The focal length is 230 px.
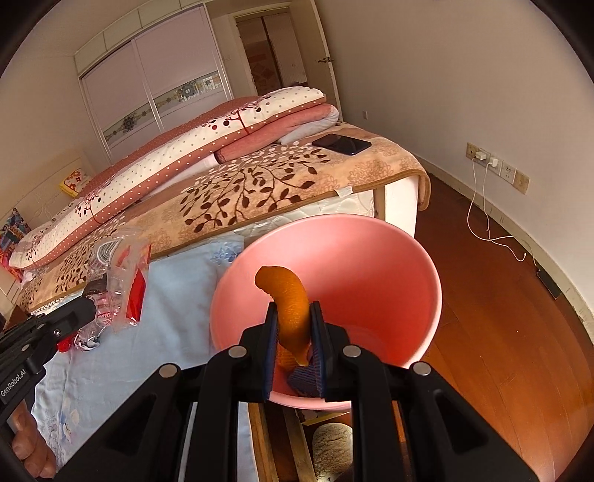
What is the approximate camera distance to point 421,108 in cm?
108.6

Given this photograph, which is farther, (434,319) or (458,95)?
(458,95)

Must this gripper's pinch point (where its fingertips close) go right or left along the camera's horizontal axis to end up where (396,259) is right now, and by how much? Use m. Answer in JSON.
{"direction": "right", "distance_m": 0.114}

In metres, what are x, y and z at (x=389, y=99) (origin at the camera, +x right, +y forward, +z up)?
(0.730, 1.361, 1.175)

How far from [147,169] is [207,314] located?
55.5 centimetres

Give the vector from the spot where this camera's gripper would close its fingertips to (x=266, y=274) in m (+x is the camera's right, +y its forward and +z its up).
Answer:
(-0.018, 0.004, 0.023)

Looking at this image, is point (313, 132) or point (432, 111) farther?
point (432, 111)

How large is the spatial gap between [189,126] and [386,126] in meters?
1.532

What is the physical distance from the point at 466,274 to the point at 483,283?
0.080 m

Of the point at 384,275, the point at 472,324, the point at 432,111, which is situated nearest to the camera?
the point at 384,275

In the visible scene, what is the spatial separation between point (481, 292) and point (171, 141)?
1170mm

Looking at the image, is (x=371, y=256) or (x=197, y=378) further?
(x=371, y=256)

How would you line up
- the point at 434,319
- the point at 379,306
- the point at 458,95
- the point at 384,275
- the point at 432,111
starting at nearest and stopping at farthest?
the point at 434,319, the point at 384,275, the point at 379,306, the point at 458,95, the point at 432,111

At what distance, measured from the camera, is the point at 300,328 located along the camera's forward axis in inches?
4.20

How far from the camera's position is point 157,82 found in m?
1.663

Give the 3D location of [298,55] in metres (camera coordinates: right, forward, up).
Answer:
(0.054, 2.456, 2.909)

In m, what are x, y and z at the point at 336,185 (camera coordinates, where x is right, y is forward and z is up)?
(0.082, 0.436, 0.132)

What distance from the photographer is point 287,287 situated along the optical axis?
11.9 cm

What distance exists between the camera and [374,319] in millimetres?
332

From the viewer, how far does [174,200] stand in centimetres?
52.3

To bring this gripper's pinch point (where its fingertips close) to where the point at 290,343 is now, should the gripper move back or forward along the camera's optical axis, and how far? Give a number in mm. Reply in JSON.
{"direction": "back", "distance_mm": 22}

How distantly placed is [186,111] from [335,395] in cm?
279.8

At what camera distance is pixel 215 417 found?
0.158 ft

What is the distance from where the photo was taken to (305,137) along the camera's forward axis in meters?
0.619

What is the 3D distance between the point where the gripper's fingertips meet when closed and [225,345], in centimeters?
9.7

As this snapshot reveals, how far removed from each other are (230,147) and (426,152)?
1.323 m

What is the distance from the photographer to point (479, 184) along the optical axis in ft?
2.938
